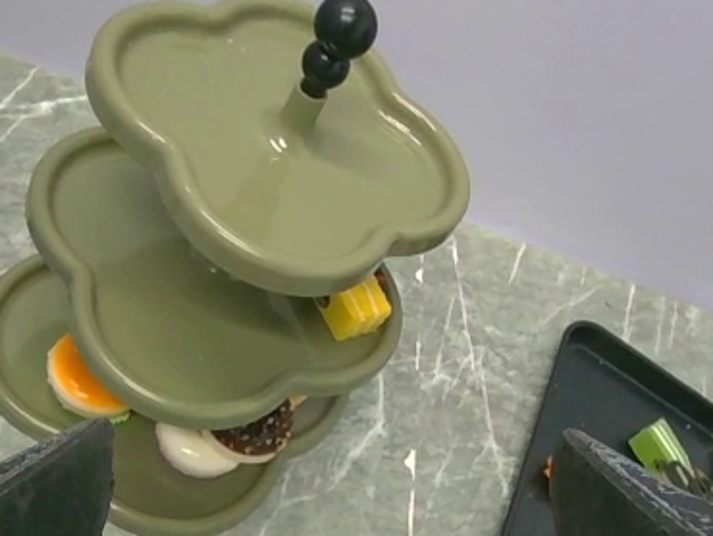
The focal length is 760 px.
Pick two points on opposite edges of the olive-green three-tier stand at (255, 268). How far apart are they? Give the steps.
Actual span ≈ 24.3 cm
Opposite edges: (42, 160), (396, 341)
Span in the image = √((396 - 42)² + (341 - 160)²) = 398 px
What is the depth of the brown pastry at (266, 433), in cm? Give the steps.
Actual span ≈ 4.8 cm
Opposite edges: (228, 448), (291, 424)
Span in the image = √((291 - 228)² + (448 - 424)²) = 67 px
Distance from the camera = focal length · actual span / span in the image = 760 · 4.8 / 67 = 54.4 cm
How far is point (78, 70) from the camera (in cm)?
67.8
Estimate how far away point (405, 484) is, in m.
0.62
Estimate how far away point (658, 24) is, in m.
0.61
